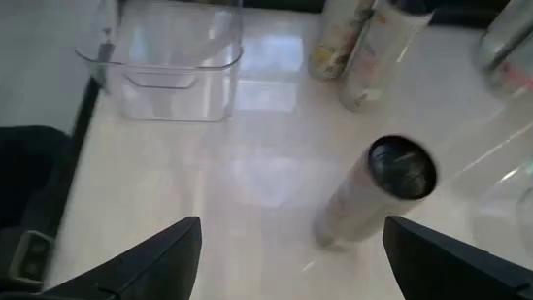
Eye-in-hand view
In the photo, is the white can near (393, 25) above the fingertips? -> Yes.
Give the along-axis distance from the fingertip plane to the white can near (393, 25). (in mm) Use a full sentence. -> Moving straight along its axis, the tool tip reaches the level of the white can near (393, 25) after 267 mm.
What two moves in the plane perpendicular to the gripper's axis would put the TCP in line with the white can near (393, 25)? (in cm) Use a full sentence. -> The in-plane displacement from the gripper axis to the white can near (393, 25) amounts to 12.2 cm right and 8.8 cm up.
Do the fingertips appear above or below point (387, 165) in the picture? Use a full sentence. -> In the picture, the fingertips are below point (387, 165).
